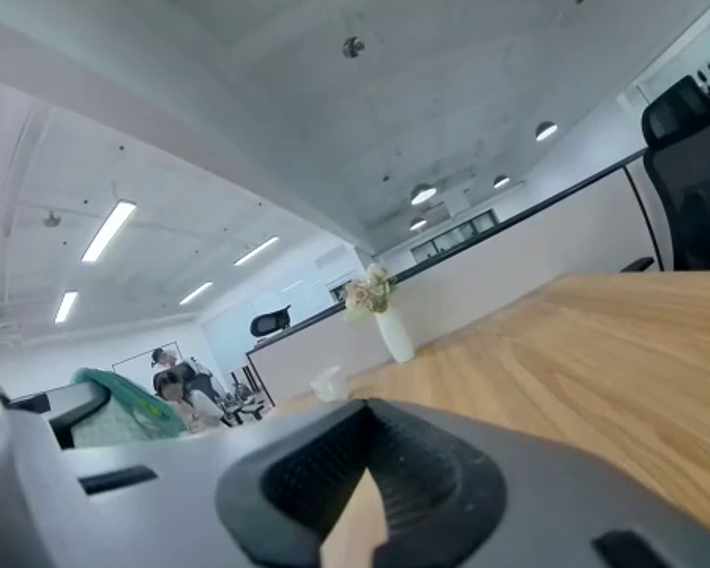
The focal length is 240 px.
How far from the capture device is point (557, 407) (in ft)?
0.759

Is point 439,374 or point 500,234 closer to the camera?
point 439,374

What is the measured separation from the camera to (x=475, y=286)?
0.754 metres

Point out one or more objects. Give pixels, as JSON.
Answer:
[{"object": "pouch", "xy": [120, 406]}]

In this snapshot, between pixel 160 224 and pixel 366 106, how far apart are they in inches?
154.14

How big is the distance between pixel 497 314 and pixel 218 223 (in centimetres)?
513.6

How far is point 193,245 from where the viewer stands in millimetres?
4490

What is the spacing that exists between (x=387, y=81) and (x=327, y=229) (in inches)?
90.76

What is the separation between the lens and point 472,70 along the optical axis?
8.678ft

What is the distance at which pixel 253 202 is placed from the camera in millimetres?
4416

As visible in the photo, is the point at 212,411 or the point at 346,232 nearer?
the point at 212,411

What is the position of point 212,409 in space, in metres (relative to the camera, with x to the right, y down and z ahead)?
(-1.068, 0.934, 1.522)

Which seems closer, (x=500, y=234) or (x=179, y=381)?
(x=500, y=234)

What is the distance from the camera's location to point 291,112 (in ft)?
8.715

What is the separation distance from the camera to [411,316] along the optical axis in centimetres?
80.3

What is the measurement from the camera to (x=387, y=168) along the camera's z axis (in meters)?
4.797

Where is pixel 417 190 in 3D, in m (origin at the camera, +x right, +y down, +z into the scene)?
(1.127, -1.714, 4.066)

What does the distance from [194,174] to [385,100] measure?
3.038 metres
